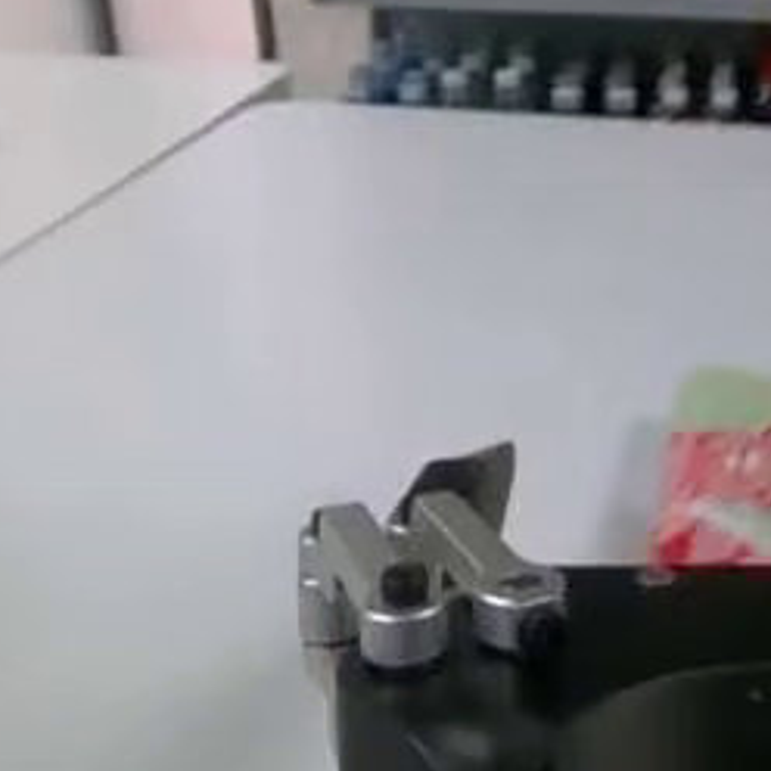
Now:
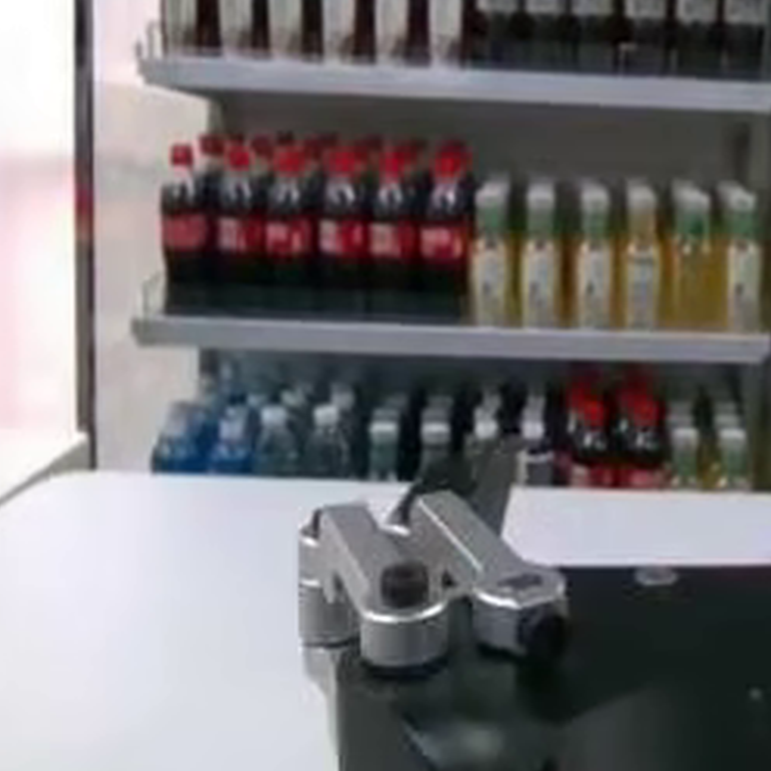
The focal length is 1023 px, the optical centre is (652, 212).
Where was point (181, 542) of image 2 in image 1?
[413, 172]
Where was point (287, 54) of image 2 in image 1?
out of view
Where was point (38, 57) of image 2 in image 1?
out of view
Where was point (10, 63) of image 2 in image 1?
out of view
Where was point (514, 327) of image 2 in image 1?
out of view
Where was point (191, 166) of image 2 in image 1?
out of view
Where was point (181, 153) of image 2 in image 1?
out of view
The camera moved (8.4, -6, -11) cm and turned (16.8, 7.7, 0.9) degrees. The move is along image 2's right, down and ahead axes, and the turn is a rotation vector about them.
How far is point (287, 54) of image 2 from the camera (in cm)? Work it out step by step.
Same point in image 1: out of view, so can't triangulate
Depth by eye ≈ 143.7 cm
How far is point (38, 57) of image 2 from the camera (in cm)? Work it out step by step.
Same point in image 1: out of view, so can't triangulate
Depth by eye ≈ 203.5 cm
